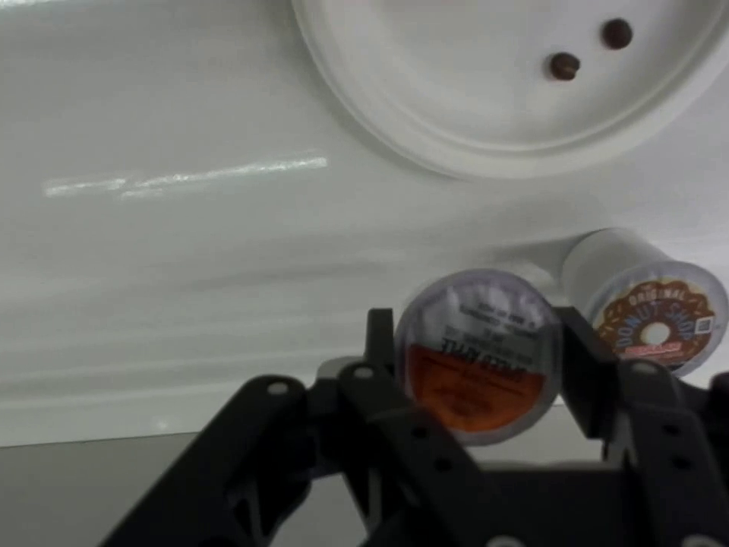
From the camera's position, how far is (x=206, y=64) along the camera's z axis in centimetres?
19.9

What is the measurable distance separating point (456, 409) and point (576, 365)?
3.9 cm

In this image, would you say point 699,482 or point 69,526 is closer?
point 699,482

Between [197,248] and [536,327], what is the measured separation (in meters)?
0.14

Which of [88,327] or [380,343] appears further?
[88,327]

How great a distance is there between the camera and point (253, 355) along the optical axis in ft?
0.83

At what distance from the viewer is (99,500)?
0.853 ft

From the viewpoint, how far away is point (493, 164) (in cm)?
19.7

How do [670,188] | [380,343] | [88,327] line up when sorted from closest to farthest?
1. [380,343]
2. [670,188]
3. [88,327]

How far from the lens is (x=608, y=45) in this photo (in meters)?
0.19

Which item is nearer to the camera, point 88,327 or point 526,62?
point 526,62

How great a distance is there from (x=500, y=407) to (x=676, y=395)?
0.185 ft

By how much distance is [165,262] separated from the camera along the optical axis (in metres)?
0.23

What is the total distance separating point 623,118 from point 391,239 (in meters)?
0.09

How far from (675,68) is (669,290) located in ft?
0.24

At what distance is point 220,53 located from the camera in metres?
0.20

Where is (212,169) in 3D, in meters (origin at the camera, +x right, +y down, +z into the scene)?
(-0.058, -0.040, 0.215)

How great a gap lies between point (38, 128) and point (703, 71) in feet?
0.78

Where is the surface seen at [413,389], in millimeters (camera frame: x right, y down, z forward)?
(15, 35, 166)

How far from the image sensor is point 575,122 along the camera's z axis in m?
0.20

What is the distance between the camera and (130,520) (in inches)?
3.31

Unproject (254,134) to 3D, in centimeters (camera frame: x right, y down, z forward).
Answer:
(-4.1, -5.2, 20.9)

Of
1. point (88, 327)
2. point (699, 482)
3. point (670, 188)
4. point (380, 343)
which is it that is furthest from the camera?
point (88, 327)
